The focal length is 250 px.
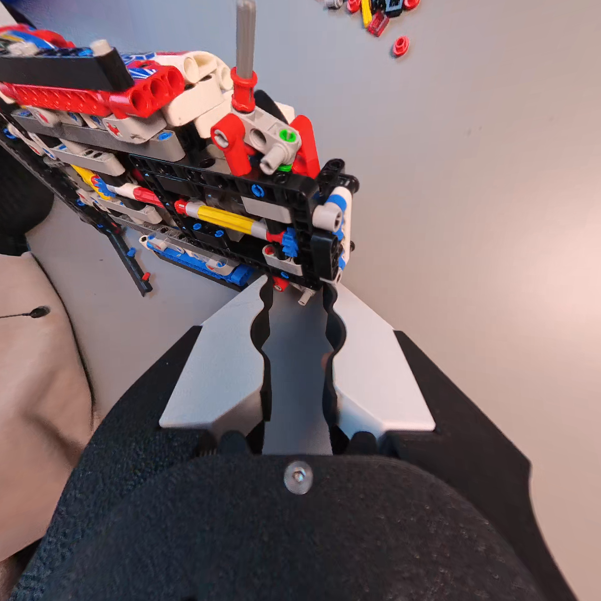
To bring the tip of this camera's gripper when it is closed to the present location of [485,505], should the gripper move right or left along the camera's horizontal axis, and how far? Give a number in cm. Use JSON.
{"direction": "right", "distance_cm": 3.6}

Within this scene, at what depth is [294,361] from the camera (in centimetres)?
18.6

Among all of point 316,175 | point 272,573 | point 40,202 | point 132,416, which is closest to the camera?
point 272,573

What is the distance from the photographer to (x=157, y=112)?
0.285ft

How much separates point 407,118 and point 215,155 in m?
0.107

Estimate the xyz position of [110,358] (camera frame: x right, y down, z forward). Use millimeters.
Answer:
(-231, 71, 306)

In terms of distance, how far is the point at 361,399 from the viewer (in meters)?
0.069

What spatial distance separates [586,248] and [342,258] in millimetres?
106

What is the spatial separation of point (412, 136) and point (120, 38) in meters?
0.291

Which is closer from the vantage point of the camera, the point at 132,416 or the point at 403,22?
the point at 132,416

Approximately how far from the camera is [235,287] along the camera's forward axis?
17.9cm

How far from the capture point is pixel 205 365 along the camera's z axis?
78 mm

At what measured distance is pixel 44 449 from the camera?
0.891 ft

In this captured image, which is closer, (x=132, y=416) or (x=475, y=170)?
(x=132, y=416)

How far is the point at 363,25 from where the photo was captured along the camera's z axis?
139 mm

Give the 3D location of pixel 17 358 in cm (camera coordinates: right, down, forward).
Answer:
(-33.8, 6.9, 30.0)

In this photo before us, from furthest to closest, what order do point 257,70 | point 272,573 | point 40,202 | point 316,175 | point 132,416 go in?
point 40,202, point 257,70, point 316,175, point 132,416, point 272,573

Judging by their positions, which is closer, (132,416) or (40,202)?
(132,416)

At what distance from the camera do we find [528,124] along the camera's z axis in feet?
0.374

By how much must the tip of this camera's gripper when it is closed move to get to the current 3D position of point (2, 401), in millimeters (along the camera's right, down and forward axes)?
(-319, 123, 117)

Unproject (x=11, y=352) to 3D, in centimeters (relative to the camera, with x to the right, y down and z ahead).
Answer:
(-34.6, 6.3, 30.1)

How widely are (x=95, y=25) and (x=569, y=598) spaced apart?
451 millimetres

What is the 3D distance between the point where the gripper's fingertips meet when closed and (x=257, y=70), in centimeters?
14.8

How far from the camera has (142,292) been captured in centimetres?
25.0

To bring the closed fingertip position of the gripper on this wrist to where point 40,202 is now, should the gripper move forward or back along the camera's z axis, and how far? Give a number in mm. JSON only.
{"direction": "forward", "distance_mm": 168}

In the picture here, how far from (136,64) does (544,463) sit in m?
0.239

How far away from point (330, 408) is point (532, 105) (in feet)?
0.516
